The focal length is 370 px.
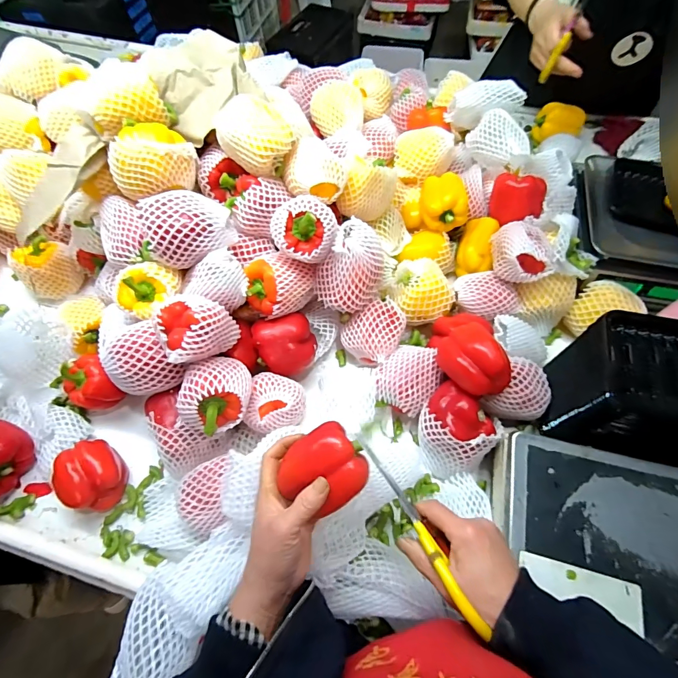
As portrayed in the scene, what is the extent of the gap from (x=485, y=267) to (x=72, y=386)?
700mm

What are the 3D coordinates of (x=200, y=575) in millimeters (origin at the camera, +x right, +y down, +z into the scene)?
(-158, 270, 425)

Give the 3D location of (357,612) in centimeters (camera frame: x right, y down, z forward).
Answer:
(2.1, 31.6, 43.0)

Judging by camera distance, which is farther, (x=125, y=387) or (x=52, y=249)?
(x=52, y=249)

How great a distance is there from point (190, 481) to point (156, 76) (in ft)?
1.956

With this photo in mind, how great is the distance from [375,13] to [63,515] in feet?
9.027

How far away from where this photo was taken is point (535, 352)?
607 millimetres

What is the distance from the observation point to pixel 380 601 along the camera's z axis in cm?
42.3

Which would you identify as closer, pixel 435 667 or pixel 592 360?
pixel 435 667

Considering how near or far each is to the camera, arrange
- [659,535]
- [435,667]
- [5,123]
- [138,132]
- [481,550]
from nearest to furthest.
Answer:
[435,667]
[481,550]
[659,535]
[138,132]
[5,123]

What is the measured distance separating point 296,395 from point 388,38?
2.553 metres

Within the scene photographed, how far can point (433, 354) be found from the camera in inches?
21.95

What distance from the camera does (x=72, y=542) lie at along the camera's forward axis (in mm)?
522

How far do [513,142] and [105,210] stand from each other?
669 millimetres

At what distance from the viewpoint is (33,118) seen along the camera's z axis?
0.632 m

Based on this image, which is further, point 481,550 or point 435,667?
point 481,550

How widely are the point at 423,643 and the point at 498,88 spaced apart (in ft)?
2.566

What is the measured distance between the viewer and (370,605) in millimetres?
428

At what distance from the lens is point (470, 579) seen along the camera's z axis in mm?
336

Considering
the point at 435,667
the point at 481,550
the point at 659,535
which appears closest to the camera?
the point at 435,667

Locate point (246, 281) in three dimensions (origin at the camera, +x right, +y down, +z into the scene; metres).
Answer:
(-0.131, -0.082, 0.531)

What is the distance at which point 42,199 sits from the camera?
0.551 metres

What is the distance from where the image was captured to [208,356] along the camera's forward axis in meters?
0.494
